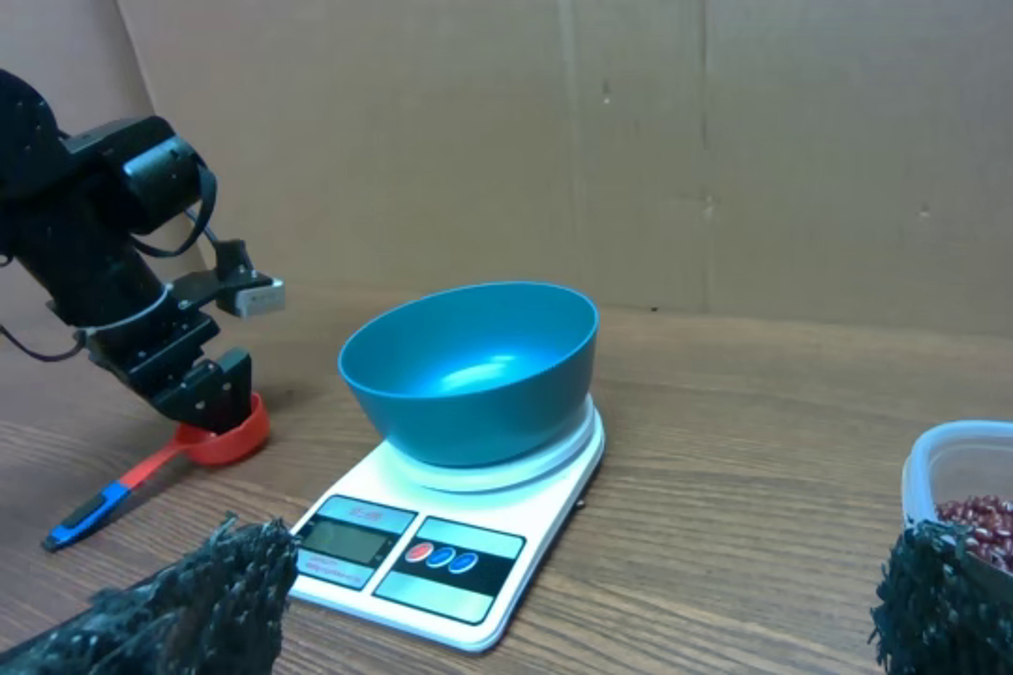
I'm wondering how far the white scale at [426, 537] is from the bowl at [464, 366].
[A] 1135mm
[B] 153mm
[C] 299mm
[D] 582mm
B
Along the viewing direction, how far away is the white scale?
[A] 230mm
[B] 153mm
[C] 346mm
C
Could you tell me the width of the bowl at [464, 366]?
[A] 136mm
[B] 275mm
A
